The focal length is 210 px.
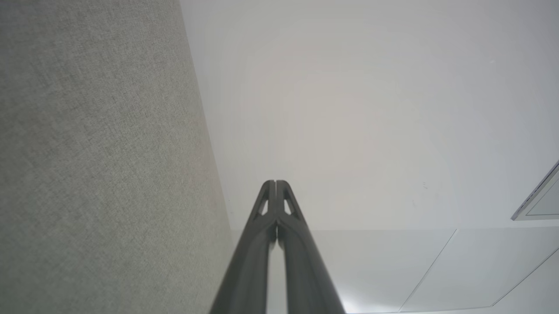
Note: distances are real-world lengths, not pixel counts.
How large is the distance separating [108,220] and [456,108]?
25.61 inches

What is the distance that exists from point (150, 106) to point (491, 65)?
24.73 inches

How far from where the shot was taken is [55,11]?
12.4 cm

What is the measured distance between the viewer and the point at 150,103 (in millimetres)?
219

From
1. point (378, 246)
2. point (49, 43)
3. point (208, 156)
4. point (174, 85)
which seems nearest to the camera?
point (49, 43)

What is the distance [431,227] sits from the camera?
70.4cm

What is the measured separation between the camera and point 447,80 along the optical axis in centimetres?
45.8

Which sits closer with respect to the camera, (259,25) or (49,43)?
(49,43)

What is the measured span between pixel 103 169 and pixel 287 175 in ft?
1.743

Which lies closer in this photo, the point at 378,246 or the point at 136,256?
the point at 136,256

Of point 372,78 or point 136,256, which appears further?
point 372,78

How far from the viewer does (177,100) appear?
278mm

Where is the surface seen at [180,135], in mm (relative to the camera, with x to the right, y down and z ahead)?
(-129, -19, 281)

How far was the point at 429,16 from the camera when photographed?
397 millimetres

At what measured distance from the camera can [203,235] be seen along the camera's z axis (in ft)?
1.130

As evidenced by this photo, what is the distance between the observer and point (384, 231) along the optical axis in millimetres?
733

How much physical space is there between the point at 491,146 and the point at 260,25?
63.7cm

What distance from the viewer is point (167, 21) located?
265mm

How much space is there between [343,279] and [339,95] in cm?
79.5

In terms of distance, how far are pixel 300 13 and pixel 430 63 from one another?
291mm

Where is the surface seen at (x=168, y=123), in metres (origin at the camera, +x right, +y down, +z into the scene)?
(-0.130, -0.032, 0.252)

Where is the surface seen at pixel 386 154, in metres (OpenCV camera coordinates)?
(0.288, 0.010, 0.578)

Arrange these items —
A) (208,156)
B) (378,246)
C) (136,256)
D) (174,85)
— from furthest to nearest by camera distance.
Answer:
(378,246) > (208,156) > (174,85) > (136,256)
